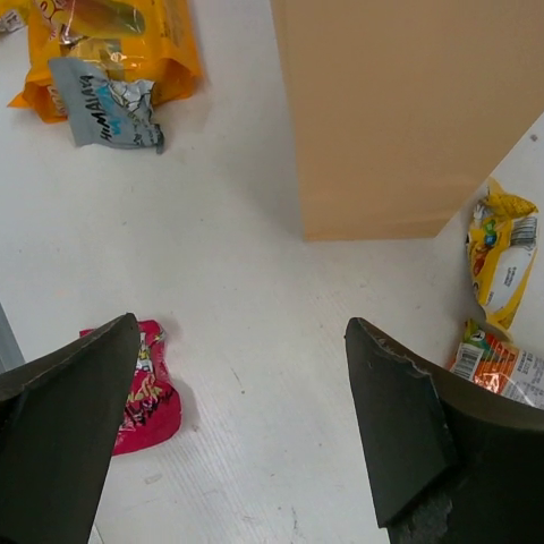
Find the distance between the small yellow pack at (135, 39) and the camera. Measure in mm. 379 millimeters
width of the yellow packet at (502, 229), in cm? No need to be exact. 5 centimeters
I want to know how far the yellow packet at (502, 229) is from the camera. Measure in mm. 343 millimeters
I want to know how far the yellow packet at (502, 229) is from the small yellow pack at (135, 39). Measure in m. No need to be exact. 0.34 meters
